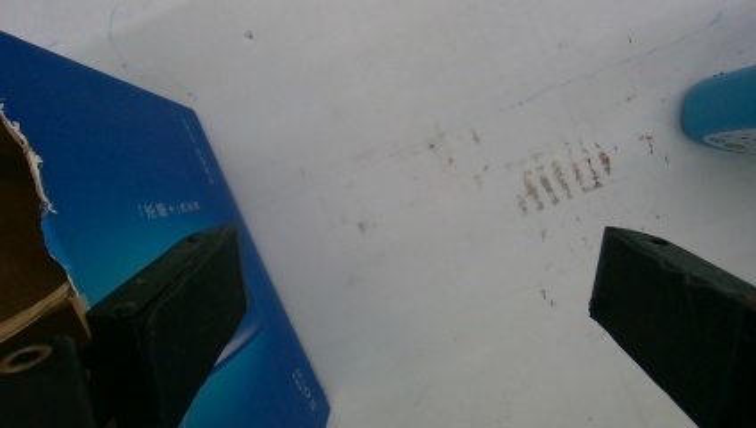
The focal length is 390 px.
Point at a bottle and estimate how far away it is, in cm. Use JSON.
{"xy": [723, 111], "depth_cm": 23.6}
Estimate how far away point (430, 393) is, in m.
0.296
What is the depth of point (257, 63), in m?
0.273
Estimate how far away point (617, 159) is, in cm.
27.6
